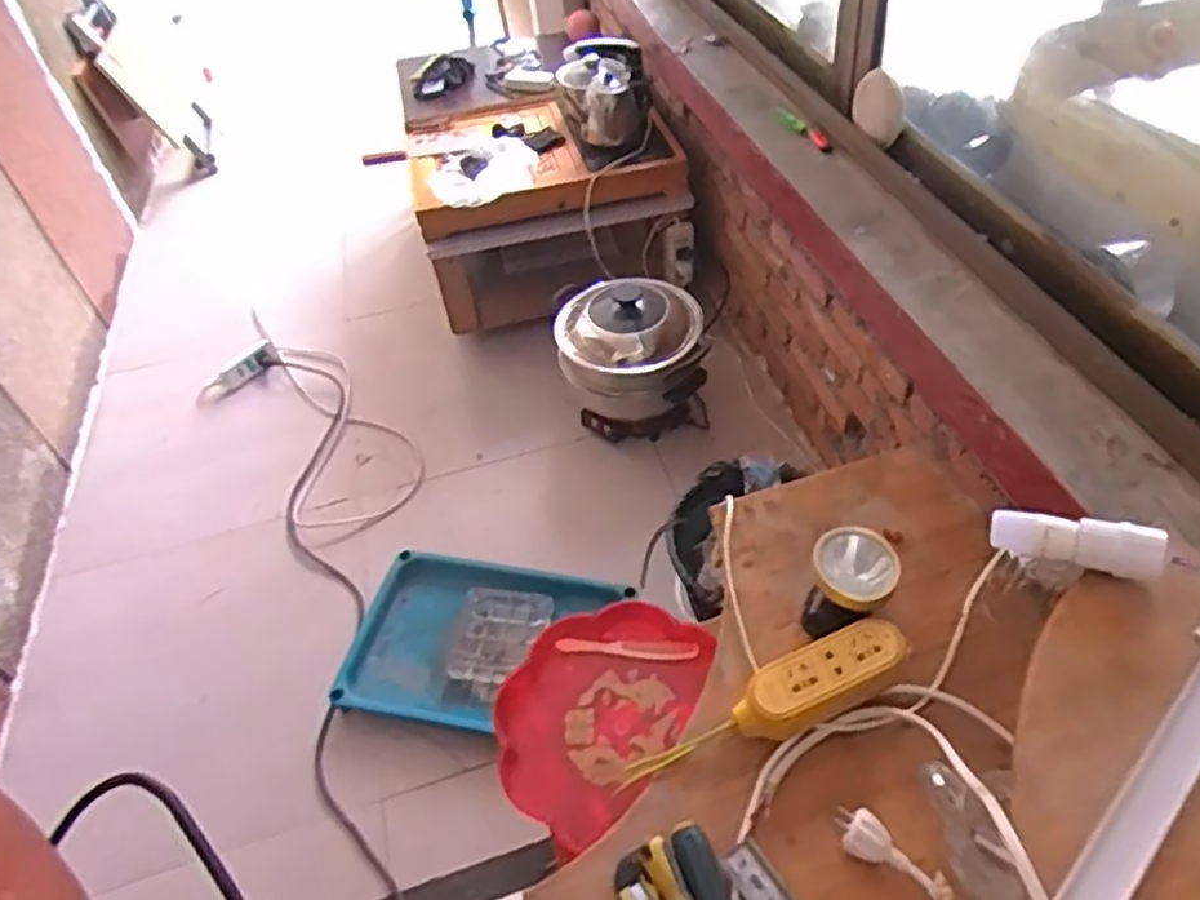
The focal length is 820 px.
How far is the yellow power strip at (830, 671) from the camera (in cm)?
76.1
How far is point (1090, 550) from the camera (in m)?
0.63
